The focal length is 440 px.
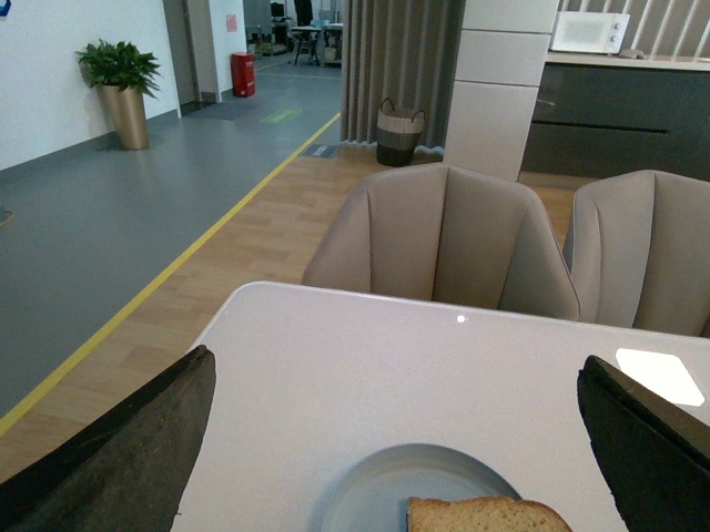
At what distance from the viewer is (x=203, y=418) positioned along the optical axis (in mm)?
93

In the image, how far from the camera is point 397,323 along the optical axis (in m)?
0.717

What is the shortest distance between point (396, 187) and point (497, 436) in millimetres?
444

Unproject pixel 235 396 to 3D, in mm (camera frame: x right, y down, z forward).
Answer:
(-151, 157, 560)

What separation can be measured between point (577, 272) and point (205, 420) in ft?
2.541

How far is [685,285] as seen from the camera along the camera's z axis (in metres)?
0.795

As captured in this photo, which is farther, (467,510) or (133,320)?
(133,320)

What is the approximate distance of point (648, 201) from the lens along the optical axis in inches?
30.84

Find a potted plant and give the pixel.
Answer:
[123, 78]

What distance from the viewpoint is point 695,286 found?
0.793 meters

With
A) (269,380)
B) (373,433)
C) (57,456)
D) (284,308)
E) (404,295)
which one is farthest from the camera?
(404,295)

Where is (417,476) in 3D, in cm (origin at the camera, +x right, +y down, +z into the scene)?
(6.4, 20.9, 45.2)

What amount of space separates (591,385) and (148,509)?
0.293 ft

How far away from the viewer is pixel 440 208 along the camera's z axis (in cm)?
78.3

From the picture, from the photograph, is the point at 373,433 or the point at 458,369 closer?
the point at 373,433

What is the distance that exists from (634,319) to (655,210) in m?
0.207

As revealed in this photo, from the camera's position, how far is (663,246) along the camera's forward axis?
2.585 ft

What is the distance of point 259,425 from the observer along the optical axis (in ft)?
1.707
